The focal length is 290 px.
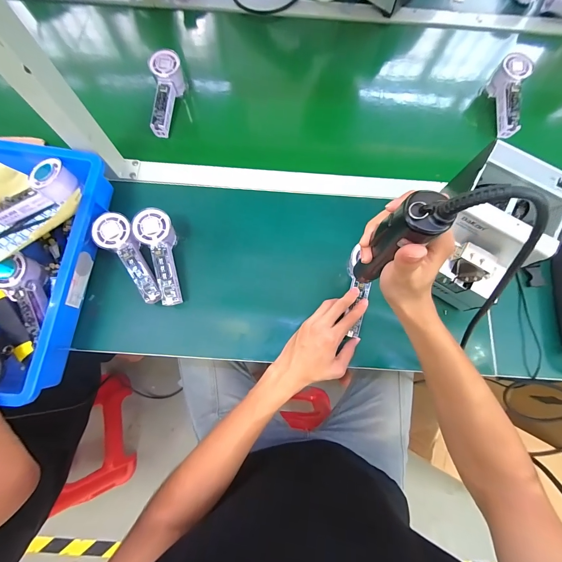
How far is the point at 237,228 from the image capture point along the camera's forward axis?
539 millimetres

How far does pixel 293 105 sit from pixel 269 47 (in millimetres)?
223

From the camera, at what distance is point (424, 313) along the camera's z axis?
11.84 inches

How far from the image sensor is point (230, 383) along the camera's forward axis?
616mm

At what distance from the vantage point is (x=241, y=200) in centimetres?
54.3

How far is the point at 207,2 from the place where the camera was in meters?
0.664

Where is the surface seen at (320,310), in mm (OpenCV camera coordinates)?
(58, 43, 420)

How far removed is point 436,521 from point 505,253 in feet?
3.060

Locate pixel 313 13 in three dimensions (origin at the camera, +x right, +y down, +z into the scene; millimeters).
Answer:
(76, -633, 677)

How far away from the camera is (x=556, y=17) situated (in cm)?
69.4

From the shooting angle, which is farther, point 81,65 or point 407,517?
point 81,65

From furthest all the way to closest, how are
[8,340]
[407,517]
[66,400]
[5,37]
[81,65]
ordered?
1. [81,65]
2. [66,400]
3. [407,517]
4. [8,340]
5. [5,37]

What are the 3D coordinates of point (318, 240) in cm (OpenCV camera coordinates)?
(7.5, -8.1, 56.9)

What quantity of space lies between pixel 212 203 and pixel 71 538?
1.437 meters

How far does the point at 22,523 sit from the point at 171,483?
42.3 cm

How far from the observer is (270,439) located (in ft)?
1.739

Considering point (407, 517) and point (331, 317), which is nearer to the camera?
point (331, 317)

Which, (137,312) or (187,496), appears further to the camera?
(137,312)

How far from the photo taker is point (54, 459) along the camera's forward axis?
59.1 centimetres

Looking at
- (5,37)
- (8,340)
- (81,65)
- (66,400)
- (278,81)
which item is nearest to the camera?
(5,37)

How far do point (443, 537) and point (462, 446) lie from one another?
84.8cm

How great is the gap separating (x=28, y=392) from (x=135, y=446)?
91.6 centimetres

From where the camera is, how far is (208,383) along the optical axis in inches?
23.69
